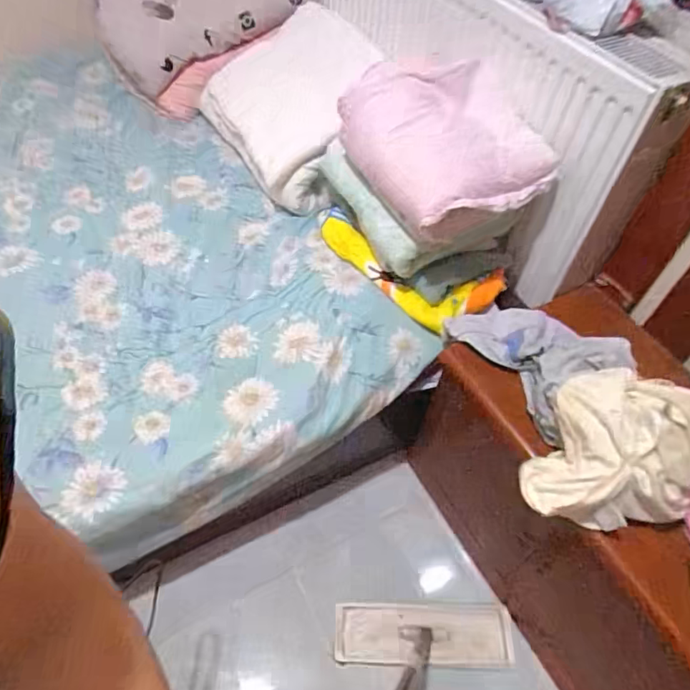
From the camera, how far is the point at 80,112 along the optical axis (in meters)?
1.484

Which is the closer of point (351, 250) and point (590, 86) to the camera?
point (590, 86)

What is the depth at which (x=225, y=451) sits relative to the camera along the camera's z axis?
0.942m

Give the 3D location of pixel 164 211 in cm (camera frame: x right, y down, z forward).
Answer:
(-42.9, -31.9, 124.9)

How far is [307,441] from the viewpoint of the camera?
3.178 feet

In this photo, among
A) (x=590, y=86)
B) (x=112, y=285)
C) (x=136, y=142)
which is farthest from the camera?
(x=136, y=142)

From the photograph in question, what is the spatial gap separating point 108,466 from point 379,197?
2.257ft

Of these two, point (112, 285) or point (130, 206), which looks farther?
point (130, 206)

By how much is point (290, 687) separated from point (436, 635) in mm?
324

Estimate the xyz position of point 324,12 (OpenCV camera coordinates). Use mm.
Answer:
(-56, -898, 1414)

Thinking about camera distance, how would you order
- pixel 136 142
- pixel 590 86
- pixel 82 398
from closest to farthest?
pixel 590 86
pixel 82 398
pixel 136 142

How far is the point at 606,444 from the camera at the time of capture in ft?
2.387

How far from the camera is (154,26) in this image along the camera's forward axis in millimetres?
1418

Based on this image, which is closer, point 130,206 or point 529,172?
point 529,172

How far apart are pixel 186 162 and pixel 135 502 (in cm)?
86.4

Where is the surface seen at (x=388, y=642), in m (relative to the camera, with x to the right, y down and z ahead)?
(0.092, 0.639, 1.129)

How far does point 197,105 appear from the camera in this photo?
4.737 ft

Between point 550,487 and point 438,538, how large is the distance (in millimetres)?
564

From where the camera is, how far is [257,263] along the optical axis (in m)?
1.195

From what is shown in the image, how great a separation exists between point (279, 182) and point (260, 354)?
1.568 ft

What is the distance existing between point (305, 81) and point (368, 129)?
19.74 inches

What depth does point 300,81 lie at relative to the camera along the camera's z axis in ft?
4.602

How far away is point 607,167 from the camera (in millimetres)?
931
